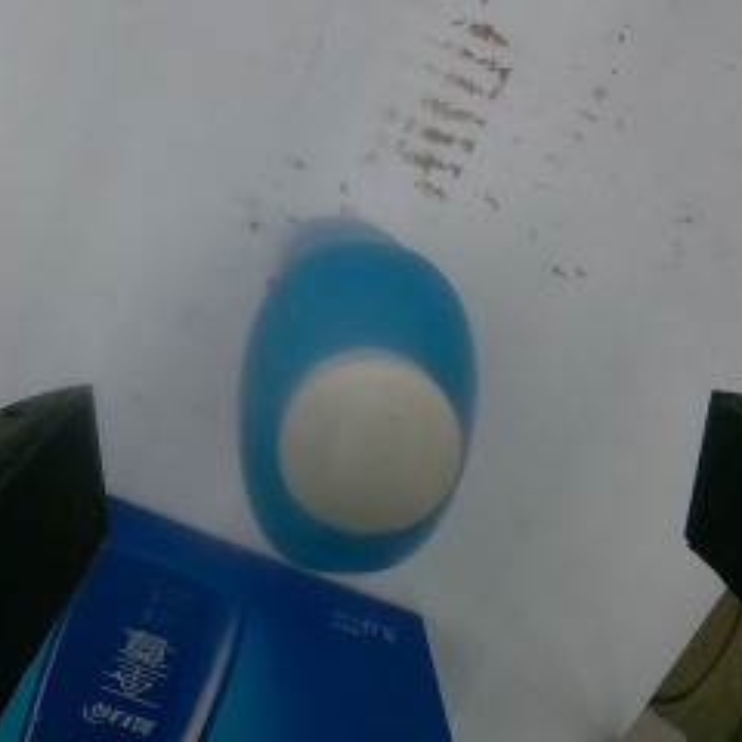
Side to side, the width of the white cap is about 3 centimeters.
The distance from the camera to the white cap is 12 centimeters.
